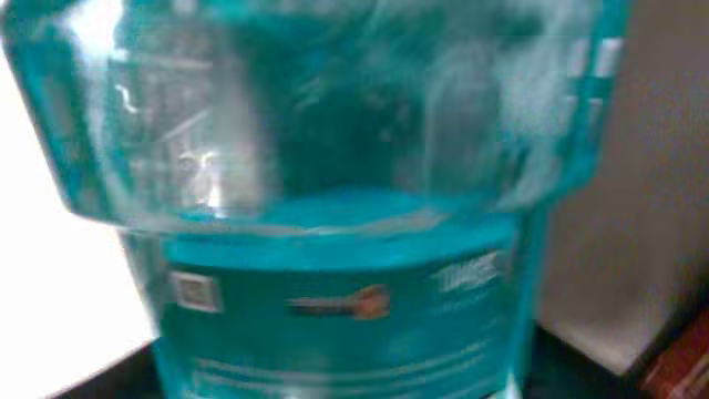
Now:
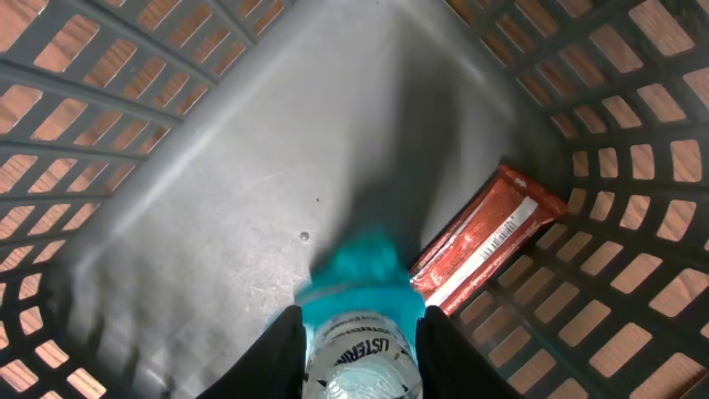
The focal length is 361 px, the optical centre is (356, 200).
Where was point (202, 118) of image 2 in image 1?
out of view
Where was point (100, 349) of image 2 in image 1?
out of view
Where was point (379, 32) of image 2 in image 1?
out of view
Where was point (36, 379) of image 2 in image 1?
out of view
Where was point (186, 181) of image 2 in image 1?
out of view
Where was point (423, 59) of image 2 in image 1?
out of view
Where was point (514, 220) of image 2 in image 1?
out of view
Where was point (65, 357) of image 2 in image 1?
out of view
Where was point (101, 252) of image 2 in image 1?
out of view
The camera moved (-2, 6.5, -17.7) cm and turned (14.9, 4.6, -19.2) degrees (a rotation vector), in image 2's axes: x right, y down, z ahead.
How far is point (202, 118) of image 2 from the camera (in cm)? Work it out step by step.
In image 1: out of view, so can't triangulate
Estimated depth ≈ 25.1 cm
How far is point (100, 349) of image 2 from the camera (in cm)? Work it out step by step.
In image 1: out of view, so can't triangulate
Estimated depth ≈ 27.2 cm
